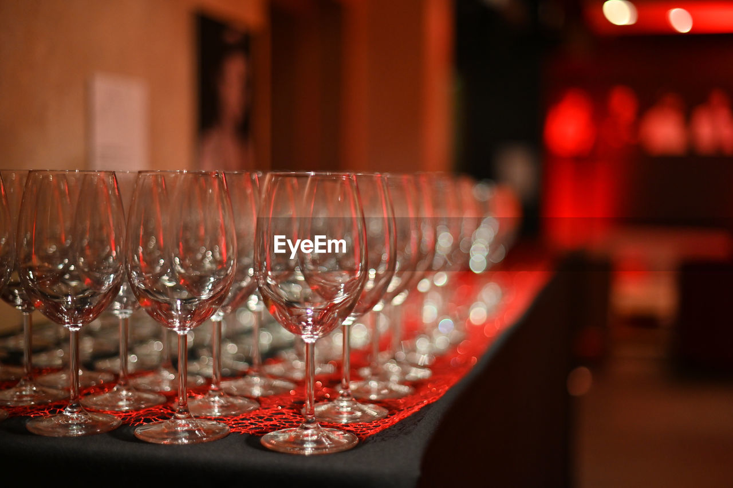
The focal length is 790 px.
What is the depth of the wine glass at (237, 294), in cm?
92.1
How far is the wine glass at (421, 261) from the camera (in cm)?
117.3
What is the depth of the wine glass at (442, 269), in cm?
145.8
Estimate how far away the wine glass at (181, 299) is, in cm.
77.3
